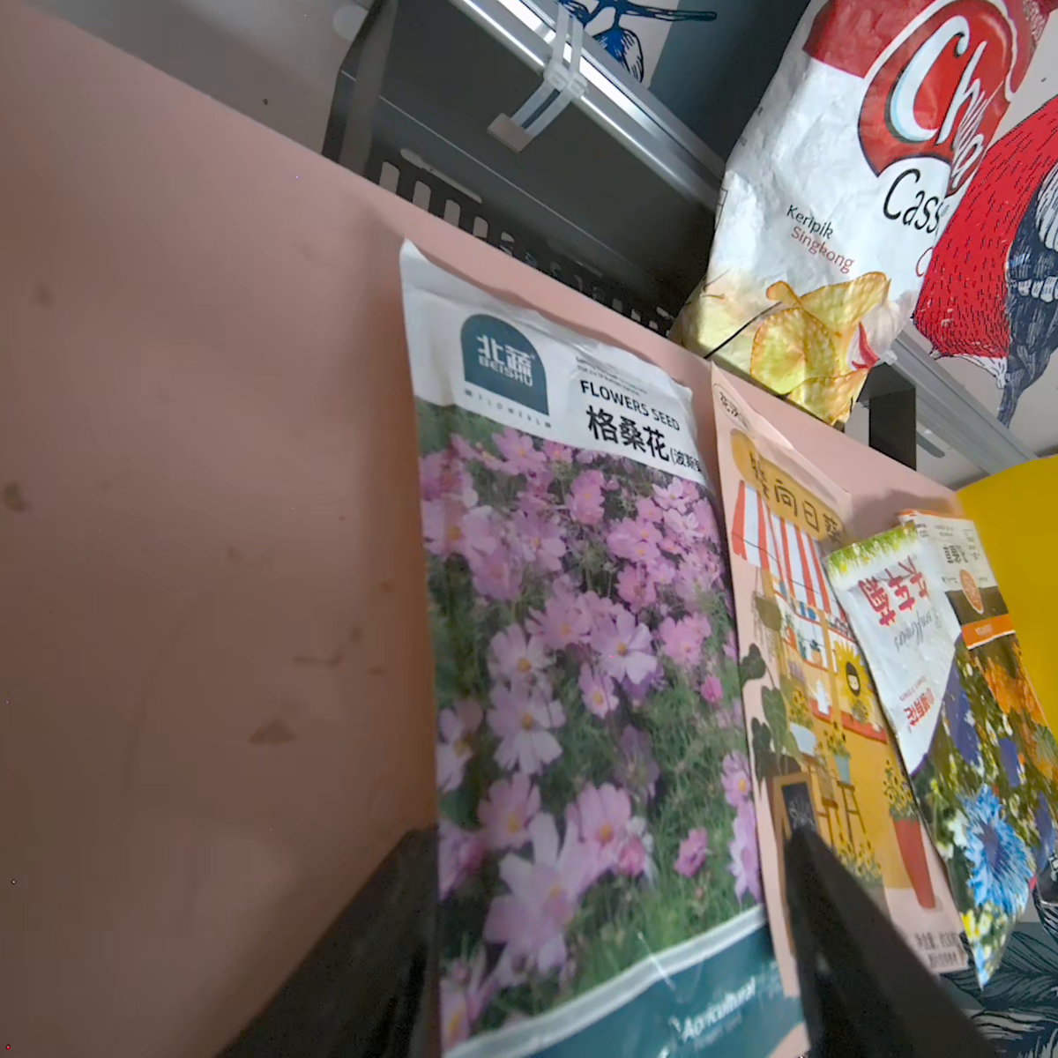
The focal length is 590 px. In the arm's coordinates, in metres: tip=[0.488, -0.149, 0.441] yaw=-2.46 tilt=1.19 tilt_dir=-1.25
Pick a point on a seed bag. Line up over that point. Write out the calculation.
Seed bag: pixel (606, 949)
Spot straight below the gripper: (554, 860)
Error right in the picture: about 0.013 m
Error up in the picture: about -0.012 m
Picture right, in the arm's axes = (cos(yaw), sin(yaw)) = (cos(-2.46), sin(-2.46)) = (-0.777, -0.630)
Picture up, in the arm's axes = (-sin(yaw), cos(yaw)) = (0.630, -0.777)
Move = error right * picture right + error up * picture up = 0.013 * (-0.777, -0.630) + (-0.012) * (0.630, -0.777) = (-0.018, 0.001) m
New position = tip + move = (0.488, -0.149) + (-0.018, 0.001) = (0.470, -0.148) m
Length of the move = sqrt((-0.018)^2 + 0.001^2) = 0.018 m
Lined up already (within 0.02 m)? 0.018 < 0.02, so yes
